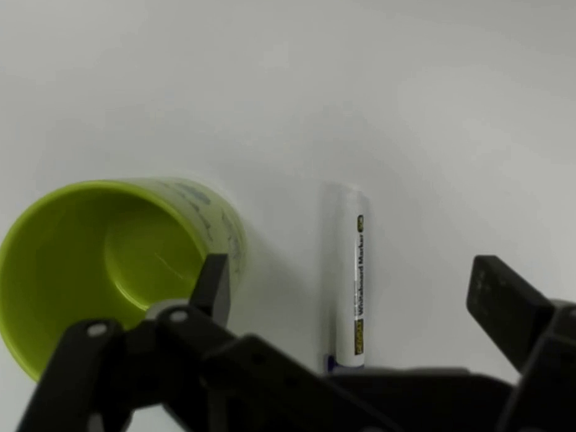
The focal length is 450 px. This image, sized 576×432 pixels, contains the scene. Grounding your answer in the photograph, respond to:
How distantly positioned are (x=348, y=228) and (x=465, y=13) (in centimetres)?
12.6

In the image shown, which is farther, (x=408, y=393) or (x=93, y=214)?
(x=93, y=214)

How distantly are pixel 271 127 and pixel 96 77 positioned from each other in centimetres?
10.1

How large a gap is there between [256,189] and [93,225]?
87 millimetres

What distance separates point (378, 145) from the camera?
0.247 meters

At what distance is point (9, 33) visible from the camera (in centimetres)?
24.4

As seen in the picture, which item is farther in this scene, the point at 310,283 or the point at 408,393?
the point at 310,283

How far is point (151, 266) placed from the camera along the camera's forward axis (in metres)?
0.245

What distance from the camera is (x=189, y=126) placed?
0.248 meters

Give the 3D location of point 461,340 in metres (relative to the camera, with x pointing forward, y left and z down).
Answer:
(0.258, -0.097, 0.070)

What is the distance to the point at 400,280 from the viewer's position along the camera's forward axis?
255mm

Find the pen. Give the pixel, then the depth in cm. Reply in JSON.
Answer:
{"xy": [350, 276], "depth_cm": 24.2}

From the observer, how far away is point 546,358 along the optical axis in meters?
0.094

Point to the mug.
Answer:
(216, 221)

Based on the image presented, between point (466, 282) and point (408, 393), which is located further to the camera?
point (466, 282)

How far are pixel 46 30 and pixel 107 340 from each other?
21.4 cm

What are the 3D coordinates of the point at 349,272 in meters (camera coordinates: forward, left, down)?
(0.243, -0.032, 0.030)

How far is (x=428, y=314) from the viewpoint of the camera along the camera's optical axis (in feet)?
0.842

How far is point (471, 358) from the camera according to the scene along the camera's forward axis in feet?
0.850
